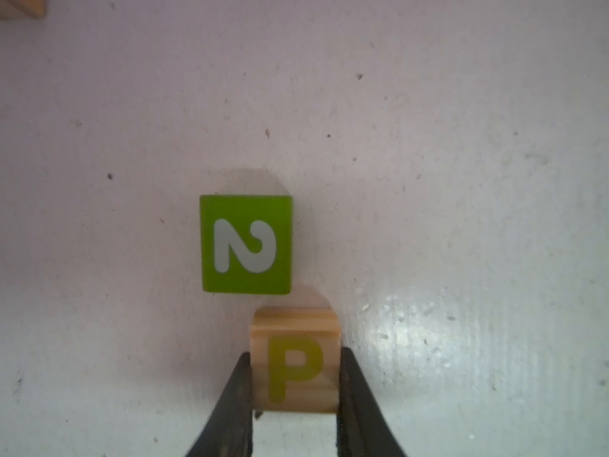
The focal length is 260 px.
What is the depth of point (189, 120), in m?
0.092
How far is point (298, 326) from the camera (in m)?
0.084
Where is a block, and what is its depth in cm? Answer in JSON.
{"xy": [295, 335], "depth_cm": 8.4}
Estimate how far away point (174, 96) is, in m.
0.092
